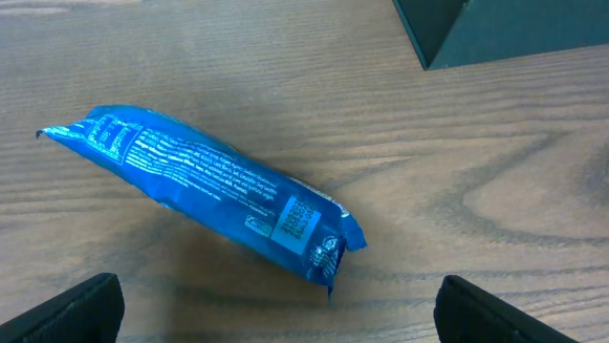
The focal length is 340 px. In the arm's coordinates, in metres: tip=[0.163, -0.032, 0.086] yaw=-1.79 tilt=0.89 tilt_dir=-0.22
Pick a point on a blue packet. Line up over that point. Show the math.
Blue packet: at (272, 213)
Where the gripper would land: (274, 311)
Gap right in the picture ≈ -0.001 m
Gap up in the picture ≈ 0.043 m
Picture right, in the arm's axes = (cos(yaw), sin(yaw)) = (cos(-1.79), sin(-1.79)) = (-0.217, -0.976)
Picture up, in the arm's axes = (-sin(yaw), cos(yaw)) = (0.976, -0.217)
Move = gap right · picture right + gap up · picture up = -0.001 · (-0.217, -0.976) + 0.043 · (0.976, -0.217) = (0.042, -0.008) m
New position = tip + move = (0.163, -0.032) + (0.042, -0.008) = (0.205, -0.040) m
Distance to move = √(0.042² + (-0.008)²) = 0.043 m
Already lined up (within 0.02 m)? 0.043 ≥ 0.02, so no
